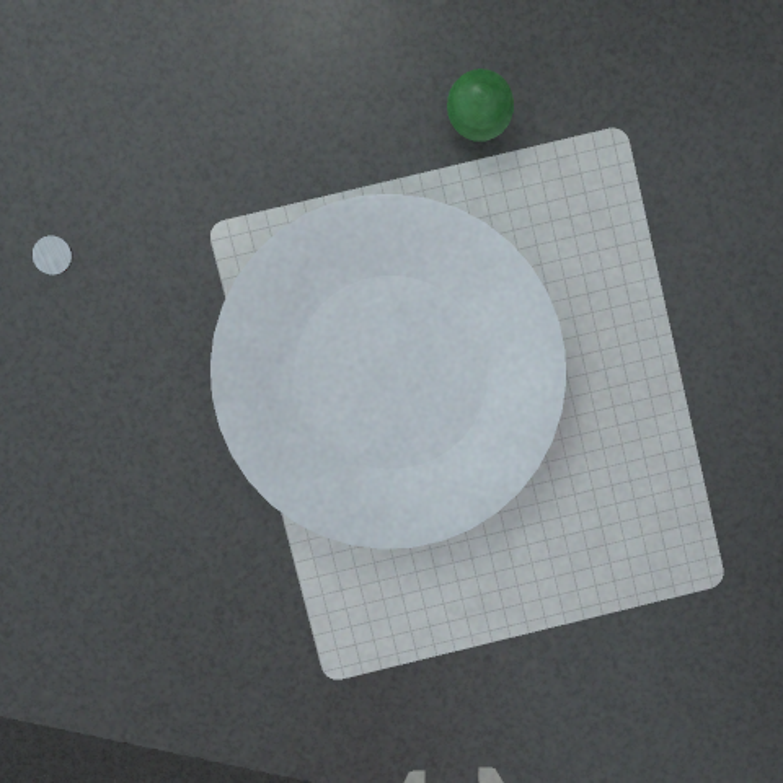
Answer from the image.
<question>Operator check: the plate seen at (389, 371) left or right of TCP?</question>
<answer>Left.</answer>
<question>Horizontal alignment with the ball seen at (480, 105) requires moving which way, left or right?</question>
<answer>Right.</answer>
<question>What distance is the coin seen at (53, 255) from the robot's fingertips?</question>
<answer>402 mm.</answer>
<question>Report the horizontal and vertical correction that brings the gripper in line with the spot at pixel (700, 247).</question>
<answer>165 mm to the right, then 153 mm up.</answer>
